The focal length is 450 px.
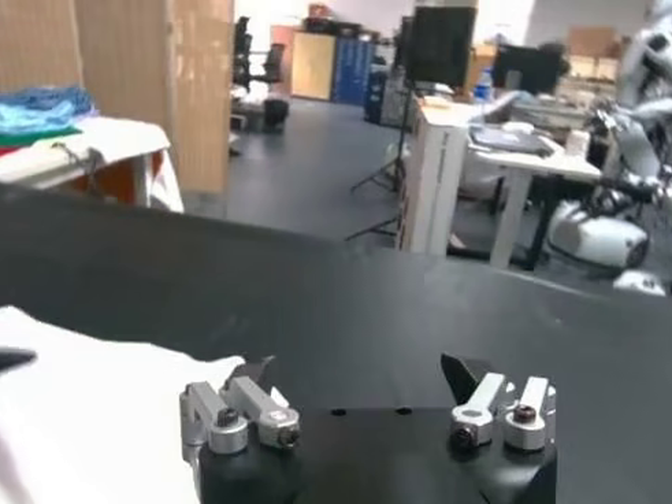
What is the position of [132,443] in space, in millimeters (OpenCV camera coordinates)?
(-140, 131, 306)

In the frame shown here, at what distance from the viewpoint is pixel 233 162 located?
3.97m

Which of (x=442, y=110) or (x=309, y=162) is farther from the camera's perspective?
(x=309, y=162)

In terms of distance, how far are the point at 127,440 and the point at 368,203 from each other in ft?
10.07

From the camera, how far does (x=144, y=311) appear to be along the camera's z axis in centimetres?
47.9

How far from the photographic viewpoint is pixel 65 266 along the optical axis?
1.793ft

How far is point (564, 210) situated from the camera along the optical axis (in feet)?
9.01

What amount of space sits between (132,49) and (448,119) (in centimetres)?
162.2

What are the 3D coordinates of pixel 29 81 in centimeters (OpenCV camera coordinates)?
(-149.0, -82.7, 219.1)

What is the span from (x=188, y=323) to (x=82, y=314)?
0.11 metres

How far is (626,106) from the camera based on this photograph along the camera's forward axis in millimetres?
2484

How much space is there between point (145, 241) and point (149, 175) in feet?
2.60

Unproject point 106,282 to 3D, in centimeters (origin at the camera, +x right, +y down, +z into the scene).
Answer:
(-26.7, 3.6, 52.1)

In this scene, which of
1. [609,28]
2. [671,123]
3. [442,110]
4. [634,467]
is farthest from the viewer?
[609,28]

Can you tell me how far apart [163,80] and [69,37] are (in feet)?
1.63

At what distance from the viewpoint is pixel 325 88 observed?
7.02 meters

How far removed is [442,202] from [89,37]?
75.54 inches

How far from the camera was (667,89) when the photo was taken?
96.49 inches

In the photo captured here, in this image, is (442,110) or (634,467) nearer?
(634,467)

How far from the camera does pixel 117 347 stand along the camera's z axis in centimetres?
38.9

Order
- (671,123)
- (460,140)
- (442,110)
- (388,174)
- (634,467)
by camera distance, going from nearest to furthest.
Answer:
(634,467) < (460,140) < (442,110) < (671,123) < (388,174)

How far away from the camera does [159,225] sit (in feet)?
2.21

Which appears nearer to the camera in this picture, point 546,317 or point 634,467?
point 634,467
